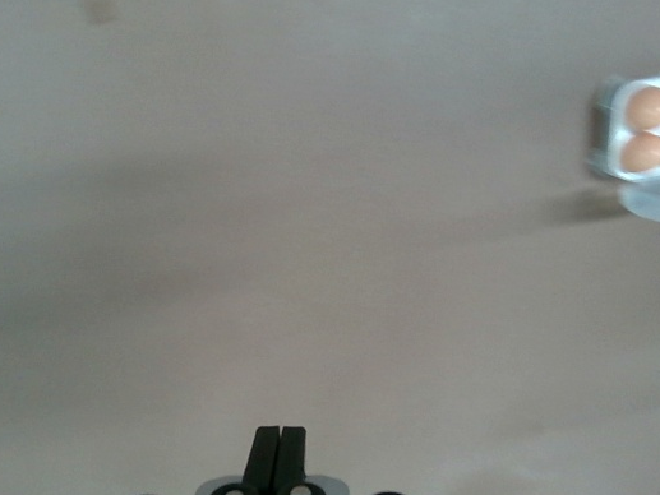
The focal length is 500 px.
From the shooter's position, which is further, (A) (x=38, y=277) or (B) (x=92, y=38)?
(A) (x=38, y=277)

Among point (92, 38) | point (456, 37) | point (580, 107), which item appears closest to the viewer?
point (92, 38)

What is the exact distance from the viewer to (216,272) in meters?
0.536

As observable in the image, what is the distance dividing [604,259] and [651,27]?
0.251 m

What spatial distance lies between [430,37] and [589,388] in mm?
498

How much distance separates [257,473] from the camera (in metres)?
0.127

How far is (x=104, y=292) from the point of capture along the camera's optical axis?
1.724 ft

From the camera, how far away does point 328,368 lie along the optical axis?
0.598m

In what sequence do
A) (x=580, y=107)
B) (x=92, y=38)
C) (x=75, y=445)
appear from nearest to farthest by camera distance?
(x=92, y=38), (x=580, y=107), (x=75, y=445)

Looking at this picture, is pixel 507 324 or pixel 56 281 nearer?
pixel 56 281

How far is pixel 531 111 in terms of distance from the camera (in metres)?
0.527

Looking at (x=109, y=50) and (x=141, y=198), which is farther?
(x=141, y=198)

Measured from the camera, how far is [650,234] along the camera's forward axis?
0.597 m

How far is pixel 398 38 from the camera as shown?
485 millimetres

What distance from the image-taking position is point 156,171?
492mm

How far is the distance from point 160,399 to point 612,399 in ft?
1.966

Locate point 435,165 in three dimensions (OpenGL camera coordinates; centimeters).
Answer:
(11.1, 8.7, -53.2)

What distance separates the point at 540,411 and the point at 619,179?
31.8 cm

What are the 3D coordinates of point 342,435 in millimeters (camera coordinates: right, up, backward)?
(16, -246, -636)

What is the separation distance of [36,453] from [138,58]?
0.482m

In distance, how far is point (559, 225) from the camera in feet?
1.890

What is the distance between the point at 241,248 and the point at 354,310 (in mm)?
150

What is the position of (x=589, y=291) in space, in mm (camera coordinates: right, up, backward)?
(317, -54, -612)
